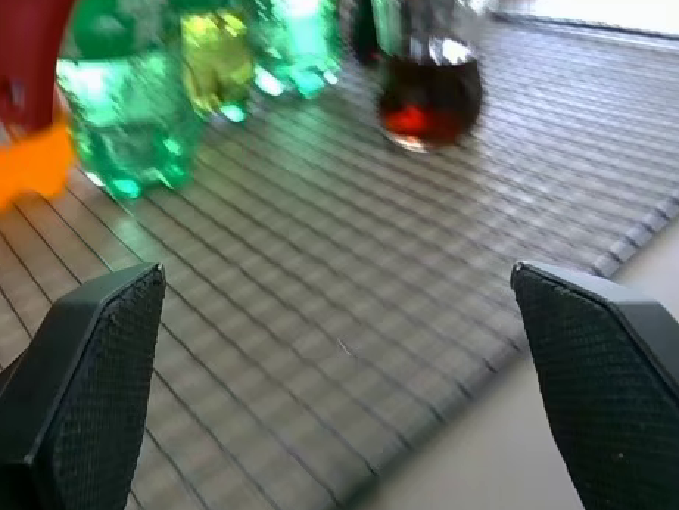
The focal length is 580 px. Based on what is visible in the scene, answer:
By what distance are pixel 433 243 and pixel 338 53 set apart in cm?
18.2

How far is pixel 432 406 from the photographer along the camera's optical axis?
0.556 ft

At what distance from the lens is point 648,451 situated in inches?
2.77

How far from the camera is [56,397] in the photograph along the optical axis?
0.06 metres

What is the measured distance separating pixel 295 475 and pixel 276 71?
0.891 ft

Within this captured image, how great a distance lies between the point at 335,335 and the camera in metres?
0.20

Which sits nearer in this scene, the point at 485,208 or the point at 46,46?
the point at 46,46

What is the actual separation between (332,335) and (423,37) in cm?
15.7

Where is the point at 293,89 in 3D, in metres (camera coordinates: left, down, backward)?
(0.029, -0.107, -0.369)

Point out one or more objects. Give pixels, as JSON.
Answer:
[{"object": "glass bottle", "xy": [430, 27]}]

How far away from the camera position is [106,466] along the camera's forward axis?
0.07 meters

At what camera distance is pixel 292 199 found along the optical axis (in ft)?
0.89

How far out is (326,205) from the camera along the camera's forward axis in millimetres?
266

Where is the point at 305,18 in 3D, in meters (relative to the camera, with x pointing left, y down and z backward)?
(0.020, -0.140, -0.338)

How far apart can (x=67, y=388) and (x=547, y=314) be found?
72mm

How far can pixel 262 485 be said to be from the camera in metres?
0.15

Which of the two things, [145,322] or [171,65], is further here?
[171,65]

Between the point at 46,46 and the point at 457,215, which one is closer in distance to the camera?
the point at 46,46
